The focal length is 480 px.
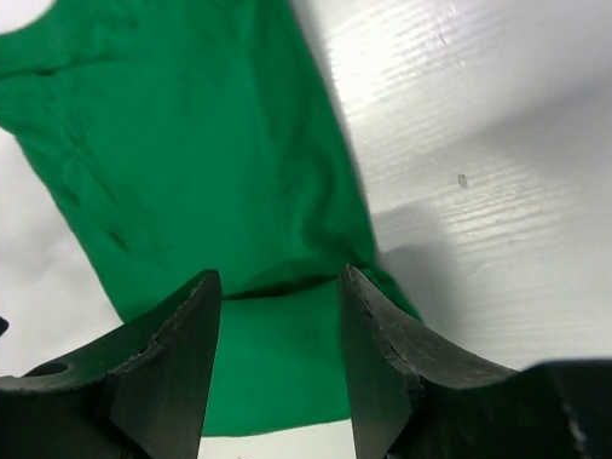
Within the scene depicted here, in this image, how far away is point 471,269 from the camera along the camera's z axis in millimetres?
207

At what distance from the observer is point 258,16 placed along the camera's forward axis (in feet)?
0.632

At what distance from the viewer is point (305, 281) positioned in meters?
0.246

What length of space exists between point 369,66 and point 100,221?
0.731 ft

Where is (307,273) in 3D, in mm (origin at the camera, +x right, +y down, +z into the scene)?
(1, 22, 242)

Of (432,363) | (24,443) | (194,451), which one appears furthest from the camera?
(194,451)

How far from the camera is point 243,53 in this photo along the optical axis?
0.671 ft

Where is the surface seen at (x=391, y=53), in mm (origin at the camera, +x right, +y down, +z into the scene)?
(33, -68, 183)

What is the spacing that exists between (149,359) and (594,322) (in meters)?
0.179

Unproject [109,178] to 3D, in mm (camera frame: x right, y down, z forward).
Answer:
(-125, -32, 299)

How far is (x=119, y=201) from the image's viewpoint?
30.3 cm

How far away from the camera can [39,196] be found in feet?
1.199

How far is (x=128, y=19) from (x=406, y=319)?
8.26 inches

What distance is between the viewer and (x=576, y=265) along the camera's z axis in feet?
0.603

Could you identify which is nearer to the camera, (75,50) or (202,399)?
(202,399)

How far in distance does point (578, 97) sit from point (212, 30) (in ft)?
0.496

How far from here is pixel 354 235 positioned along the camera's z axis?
22.5 cm

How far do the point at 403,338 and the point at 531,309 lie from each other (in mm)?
135

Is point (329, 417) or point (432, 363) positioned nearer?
point (432, 363)

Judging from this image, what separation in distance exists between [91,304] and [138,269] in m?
0.105

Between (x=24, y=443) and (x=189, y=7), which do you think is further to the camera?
(x=189, y=7)

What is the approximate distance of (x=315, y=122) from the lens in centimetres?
20.8

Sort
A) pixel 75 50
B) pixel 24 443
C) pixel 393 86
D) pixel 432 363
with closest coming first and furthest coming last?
1. pixel 24 443
2. pixel 432 363
3. pixel 393 86
4. pixel 75 50
